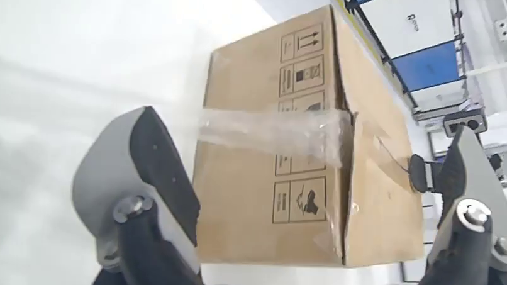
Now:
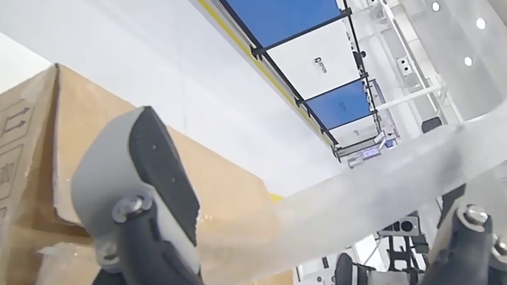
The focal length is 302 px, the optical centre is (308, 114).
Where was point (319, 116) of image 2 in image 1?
[402, 76]
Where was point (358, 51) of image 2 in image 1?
[456, 10]
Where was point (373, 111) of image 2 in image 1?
[462, 76]
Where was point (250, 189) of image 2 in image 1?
[401, 120]
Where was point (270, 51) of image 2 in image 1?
[363, 6]
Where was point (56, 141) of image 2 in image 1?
[341, 57]
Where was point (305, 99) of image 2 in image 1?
[391, 58]
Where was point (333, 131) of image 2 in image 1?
[414, 93]
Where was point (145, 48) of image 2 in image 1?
out of view
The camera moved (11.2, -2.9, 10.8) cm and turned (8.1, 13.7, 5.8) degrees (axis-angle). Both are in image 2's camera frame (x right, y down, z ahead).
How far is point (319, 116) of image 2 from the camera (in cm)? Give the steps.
Same point in image 1: (402, 76)
Lens distortion: small
Without the rotation = (402, 76) rotated by (-8.1, -13.7, -5.8) degrees = (325, 114)
Disparity in x = 325 - 319 = 6 px, too small to triangulate
Estimated depth ≈ 452.3 cm
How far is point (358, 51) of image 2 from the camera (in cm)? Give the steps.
Same point in image 1: (456, 10)
Lens distortion: small
Without the rotation = (456, 10) rotated by (-8.1, -13.7, -5.8) degrees = (363, 53)
Disparity in x = 363 - 358 = 5 px, too small to triangulate
Estimated depth ≈ 353.4 cm
